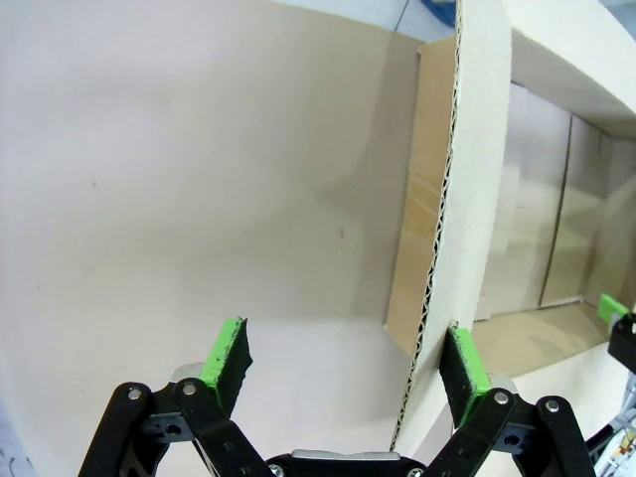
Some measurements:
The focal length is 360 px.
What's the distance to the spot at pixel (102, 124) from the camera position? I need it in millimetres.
approx. 213 mm
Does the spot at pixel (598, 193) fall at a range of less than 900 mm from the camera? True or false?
true
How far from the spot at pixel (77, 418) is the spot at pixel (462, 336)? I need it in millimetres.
approx. 336 mm
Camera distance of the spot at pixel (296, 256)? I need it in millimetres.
approx. 282 mm
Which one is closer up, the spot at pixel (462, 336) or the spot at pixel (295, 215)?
the spot at pixel (462, 336)
